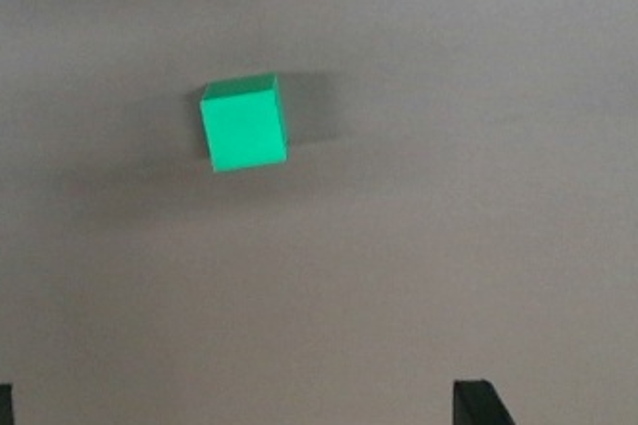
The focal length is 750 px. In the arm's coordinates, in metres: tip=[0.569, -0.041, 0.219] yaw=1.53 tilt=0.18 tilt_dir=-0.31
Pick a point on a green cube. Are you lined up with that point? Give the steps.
Green cube: pixel (245, 124)
Where the gripper would land: (275, 131)
Offset right in the picture ≈ -0.015 m
Offset up in the picture ≈ 0.004 m
Picture right, in the arm's axes = (cos(yaw), sin(yaw)) = (cos(1.53), sin(1.53)) = (0.041, 0.999)
Picture up, in the arm's axes = (-sin(yaw), cos(yaw)) = (-0.999, 0.041)
Move = offset right * picture right + offset up * picture up = -0.015 * (0.041, 0.999) + 0.004 * (-0.999, 0.041) = (-0.005, -0.015) m
Goal = tip + move = (0.569, -0.041) + (-0.005, -0.015) = (0.564, -0.056) m
Distance to move = sqrt((-0.005)^2 + (-0.015)^2) = 0.016 m
Lined up (within 0.02 m)? 0.016 < 0.02, so yes
